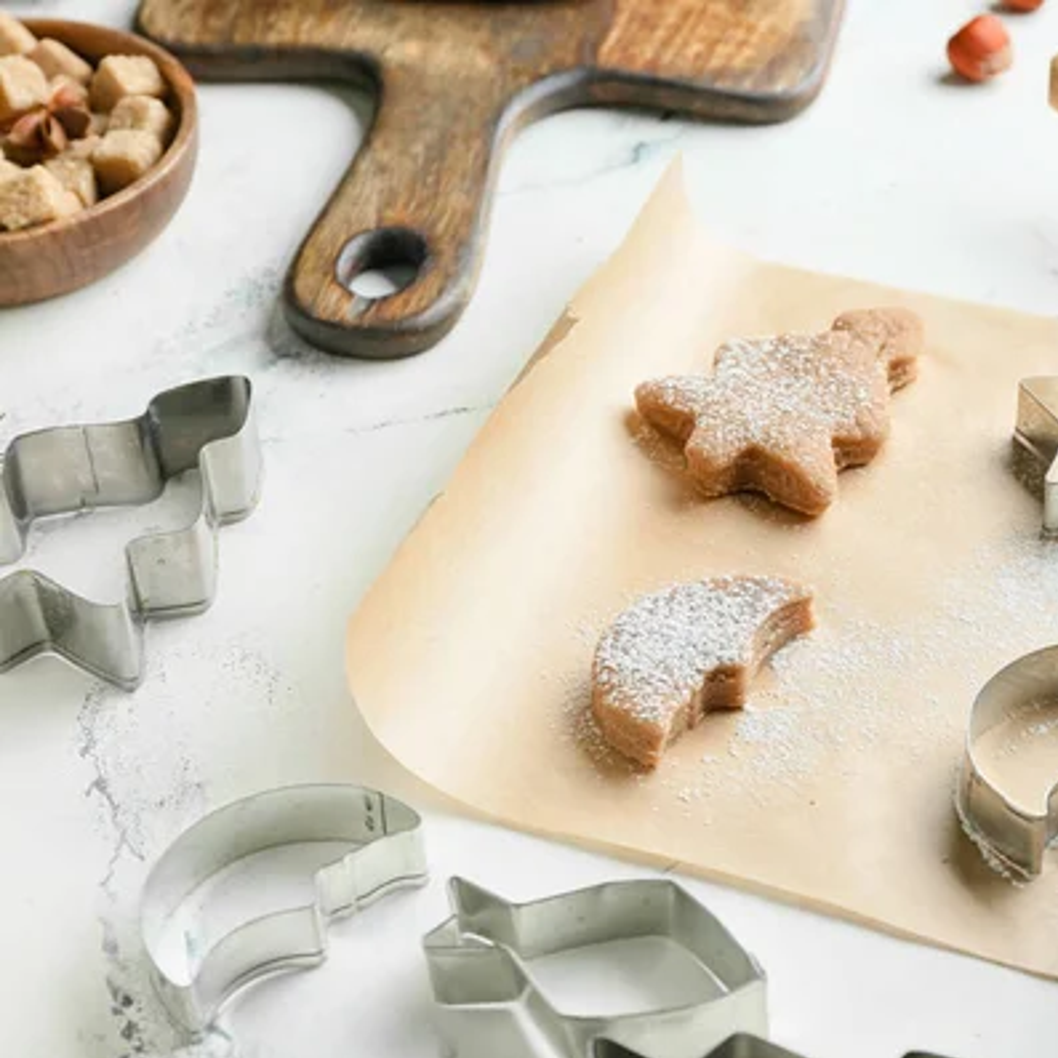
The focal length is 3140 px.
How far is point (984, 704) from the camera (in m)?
0.77
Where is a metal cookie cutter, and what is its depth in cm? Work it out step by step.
Location: (289, 928)
Edge pixels: (153, 966), (401, 803)
Size in the image = √((401 - 153)² + (966 - 803)²) = 297 px
Physical size ≈ 7.0 cm
Distance from the camera = focal length · physical size / size in the image = 3140 · 7.0 / 297 = 74.0 cm
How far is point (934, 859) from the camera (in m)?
0.75
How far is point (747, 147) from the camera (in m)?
0.97
